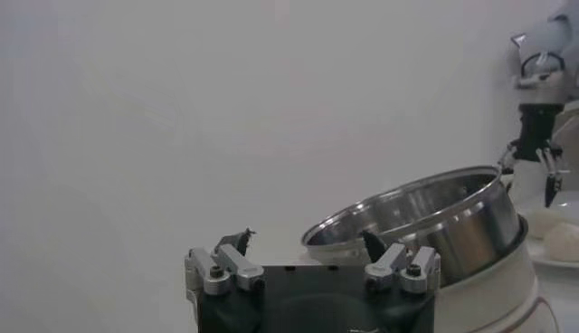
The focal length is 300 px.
Which is farther from the spot the photo was taken from, the surface at (x=109, y=154) or the surface at (x=467, y=156)?
Answer:
surface at (x=467, y=156)
the depth at the surface at (x=446, y=237) (inches)? No need to be exact.
Answer:
12
At what distance from the camera does the surface at (x=132, y=266) appear (inches)? No need to be exact.
Answer:
26
